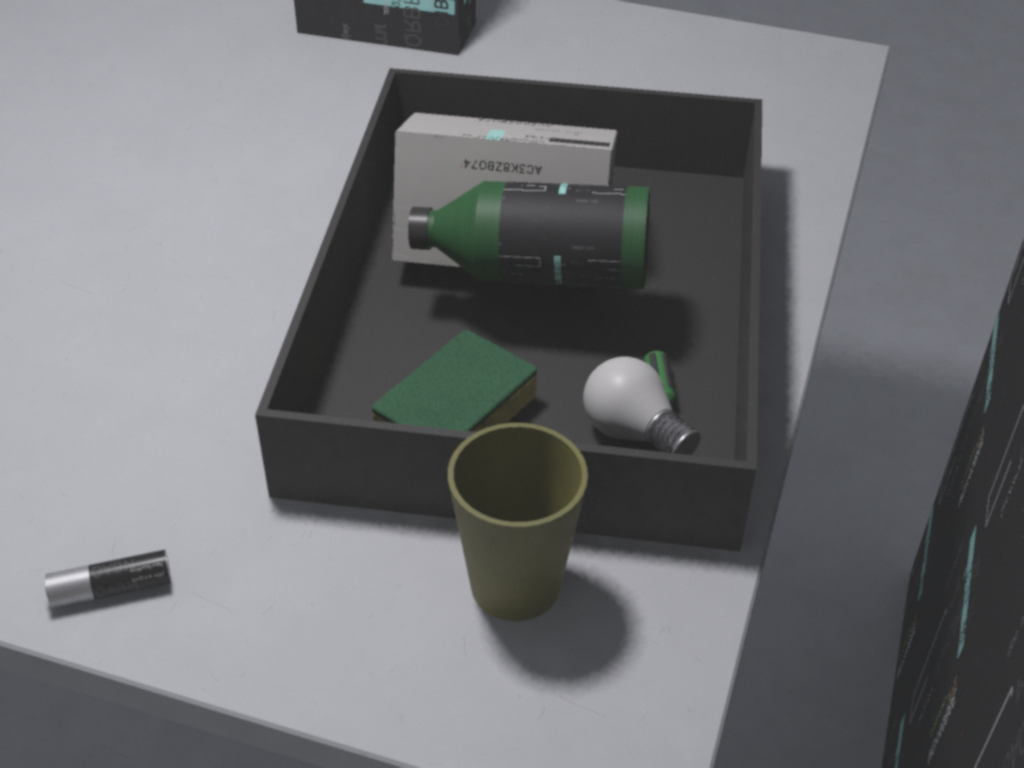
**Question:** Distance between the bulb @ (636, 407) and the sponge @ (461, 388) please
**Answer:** 11.6 cm

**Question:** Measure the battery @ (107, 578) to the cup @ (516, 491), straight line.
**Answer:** 24.6 cm

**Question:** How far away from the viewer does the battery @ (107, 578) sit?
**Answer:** 80.7 cm

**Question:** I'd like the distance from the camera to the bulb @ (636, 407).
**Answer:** 87.6 cm

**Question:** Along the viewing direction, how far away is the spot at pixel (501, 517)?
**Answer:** 82.6 cm

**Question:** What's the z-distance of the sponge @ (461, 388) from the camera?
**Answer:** 90.1 cm

